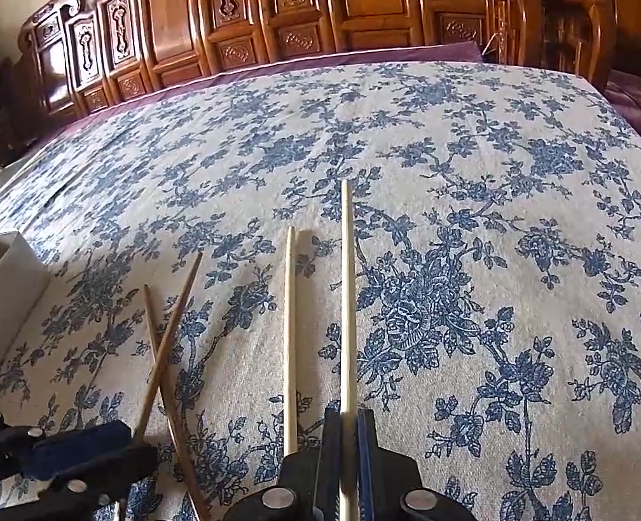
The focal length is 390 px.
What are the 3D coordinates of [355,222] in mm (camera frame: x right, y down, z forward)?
(22, -24, 247)

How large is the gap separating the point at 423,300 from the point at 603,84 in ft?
2.023

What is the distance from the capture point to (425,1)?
92.4 cm

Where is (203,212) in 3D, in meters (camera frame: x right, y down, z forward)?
(-0.091, -0.039, 0.296)

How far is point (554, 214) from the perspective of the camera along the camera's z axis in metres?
0.222

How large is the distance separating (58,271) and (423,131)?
34.6 centimetres

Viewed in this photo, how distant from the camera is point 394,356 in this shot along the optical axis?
0.171 m

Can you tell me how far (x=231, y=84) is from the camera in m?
0.582

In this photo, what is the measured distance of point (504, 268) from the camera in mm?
196

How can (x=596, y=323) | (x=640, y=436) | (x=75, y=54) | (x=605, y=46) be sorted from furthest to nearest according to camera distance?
(x=75, y=54)
(x=605, y=46)
(x=596, y=323)
(x=640, y=436)

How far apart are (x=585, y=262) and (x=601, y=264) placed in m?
0.010

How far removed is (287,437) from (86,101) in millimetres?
1791

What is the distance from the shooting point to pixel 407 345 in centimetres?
17.4

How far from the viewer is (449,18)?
93.3 centimetres

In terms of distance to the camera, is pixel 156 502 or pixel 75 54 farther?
pixel 75 54

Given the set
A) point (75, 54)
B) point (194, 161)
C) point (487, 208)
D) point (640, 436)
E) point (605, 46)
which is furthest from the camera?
point (75, 54)

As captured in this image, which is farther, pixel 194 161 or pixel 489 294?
pixel 194 161

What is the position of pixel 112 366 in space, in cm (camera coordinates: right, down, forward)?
(-12.3, 5.7, 20.0)

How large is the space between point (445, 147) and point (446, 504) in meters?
0.285

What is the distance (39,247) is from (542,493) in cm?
46.9

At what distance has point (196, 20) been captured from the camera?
1128 millimetres

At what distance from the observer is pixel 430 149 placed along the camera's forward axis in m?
0.303

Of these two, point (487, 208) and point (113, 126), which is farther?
point (113, 126)
